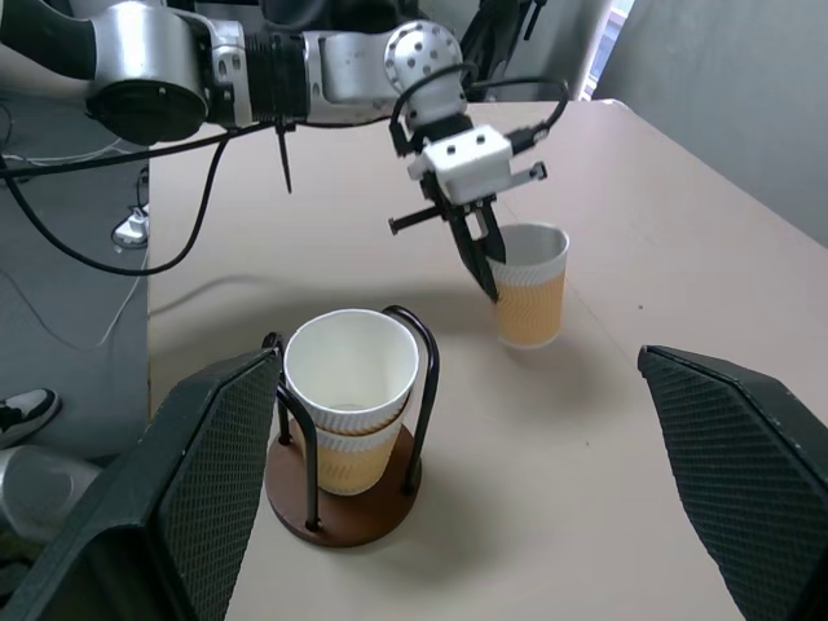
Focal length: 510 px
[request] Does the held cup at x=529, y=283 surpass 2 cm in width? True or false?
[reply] true
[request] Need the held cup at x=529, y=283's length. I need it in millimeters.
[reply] 99 mm
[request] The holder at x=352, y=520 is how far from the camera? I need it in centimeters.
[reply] 31.8 cm
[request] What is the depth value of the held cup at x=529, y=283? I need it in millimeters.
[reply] 380 mm
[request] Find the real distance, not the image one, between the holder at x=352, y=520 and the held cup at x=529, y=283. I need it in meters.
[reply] 0.206 m
